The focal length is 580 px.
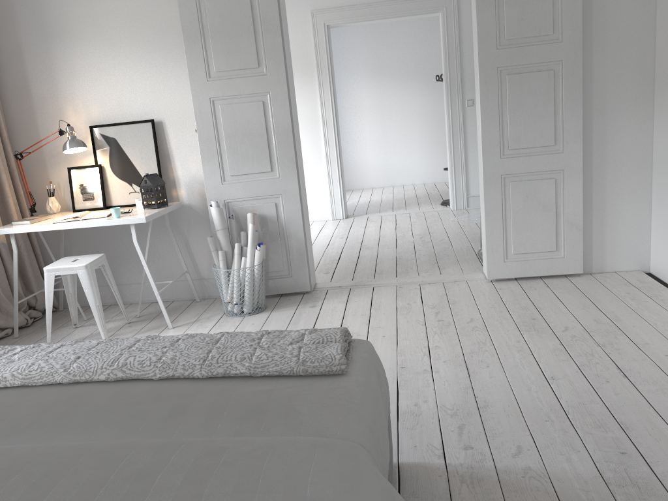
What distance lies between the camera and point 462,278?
434 cm

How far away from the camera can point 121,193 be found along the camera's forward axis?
430cm

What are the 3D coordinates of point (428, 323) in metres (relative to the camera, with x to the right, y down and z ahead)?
(0.57, 0.46, 3.52)

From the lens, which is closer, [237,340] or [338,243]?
[237,340]

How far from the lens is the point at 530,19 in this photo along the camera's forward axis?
3758 millimetres

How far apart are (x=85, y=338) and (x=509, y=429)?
2845 mm

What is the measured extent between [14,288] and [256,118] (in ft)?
6.65

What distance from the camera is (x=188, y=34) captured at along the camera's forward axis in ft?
12.9

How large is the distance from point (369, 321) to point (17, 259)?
240cm

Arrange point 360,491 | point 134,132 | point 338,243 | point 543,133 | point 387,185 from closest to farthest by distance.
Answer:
point 360,491
point 543,133
point 134,132
point 338,243
point 387,185

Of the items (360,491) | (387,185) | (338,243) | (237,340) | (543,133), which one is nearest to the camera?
(360,491)

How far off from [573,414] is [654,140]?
94.1 inches

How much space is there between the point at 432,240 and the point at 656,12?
8.77ft

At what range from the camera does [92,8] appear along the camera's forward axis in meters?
4.09

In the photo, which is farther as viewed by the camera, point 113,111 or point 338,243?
point 338,243

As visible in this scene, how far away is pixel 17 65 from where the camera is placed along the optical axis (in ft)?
13.9

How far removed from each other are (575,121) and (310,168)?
3.88 meters

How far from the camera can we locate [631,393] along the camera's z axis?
249 cm

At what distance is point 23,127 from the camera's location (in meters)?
4.35

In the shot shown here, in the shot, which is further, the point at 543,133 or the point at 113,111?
the point at 113,111

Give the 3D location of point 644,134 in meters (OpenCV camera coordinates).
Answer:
(2.10, -0.77, 3.91)

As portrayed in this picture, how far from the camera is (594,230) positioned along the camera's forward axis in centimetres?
409

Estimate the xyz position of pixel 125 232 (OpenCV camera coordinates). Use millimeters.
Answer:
(-1607, -123, 4460)
